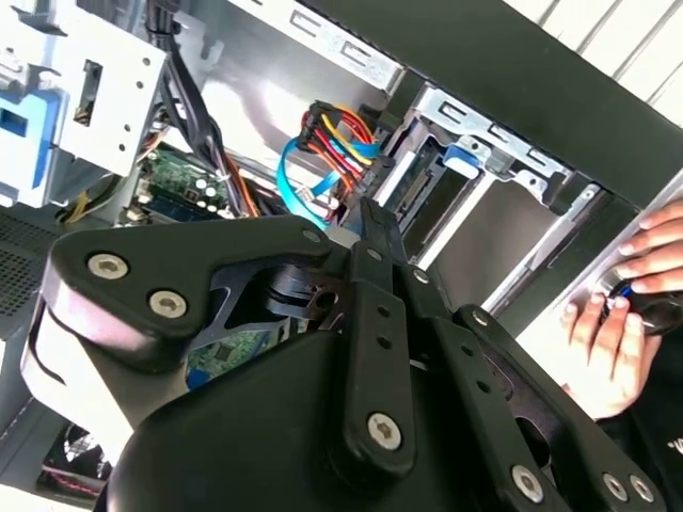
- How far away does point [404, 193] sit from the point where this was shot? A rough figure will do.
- Roughly 22 cm from the viewpoint.
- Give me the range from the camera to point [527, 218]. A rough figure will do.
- It's roughly 25 cm from the lens.
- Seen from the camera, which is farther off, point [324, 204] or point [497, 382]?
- Point [324, 204] is further.
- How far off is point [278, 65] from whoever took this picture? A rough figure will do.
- Its depth is about 32 cm.
